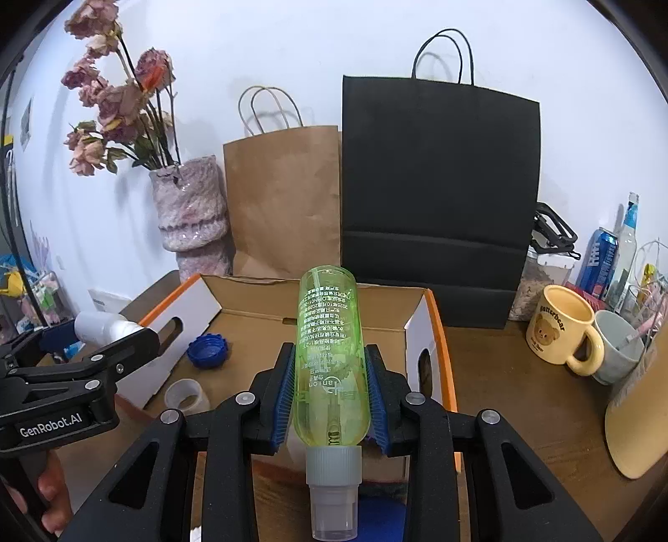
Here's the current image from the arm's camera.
the point at column 165, row 267 vs the point at column 372, row 108 farther ... the point at column 165, row 267
measured depth of the point at column 395, row 239 ... 305 mm
camera range to the point at column 499, row 276 ... 287 mm
distant one of the point at column 203, row 197, the point at column 308, row 132 ... the point at column 203, row 197
the point at column 225, row 82 depth from viewpoint ... 328 mm
line length the point at column 165, row 267 to the point at column 308, row 132 ... 508 mm
